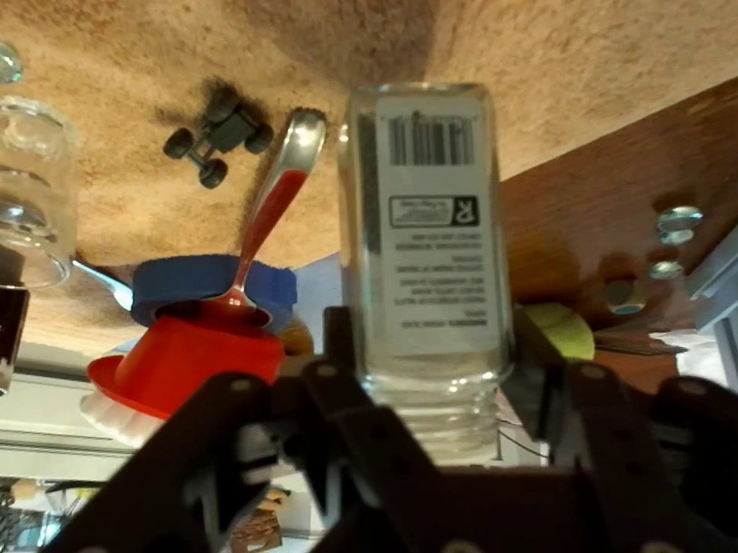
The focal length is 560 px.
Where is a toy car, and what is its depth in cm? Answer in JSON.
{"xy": [232, 127], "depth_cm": 21.5}
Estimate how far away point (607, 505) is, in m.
0.08
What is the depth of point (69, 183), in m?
0.22
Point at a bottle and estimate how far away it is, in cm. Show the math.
Pixel: (423, 259)
Edges: (343, 282), (506, 266)
Size in the image = sqrt((506 - 343)^2 + (282 - 266)^2) = 164 px
Real size: about 4.2 cm
Distance from the camera = focal length * real size / size in the image = 560 * 4.2 / 164 = 14.3 cm
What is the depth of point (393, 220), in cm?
14.3
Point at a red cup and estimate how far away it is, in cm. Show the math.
Pixel: (187, 350)
Edges: (99, 389), (265, 332)
Size in the image = sqrt((265 - 99)^2 + (389 - 332)^2) = 176 px
Real size: about 10.3 cm
Distance from the camera = focal length * real size / size in the image = 560 * 10.3 / 176 = 32.8 cm
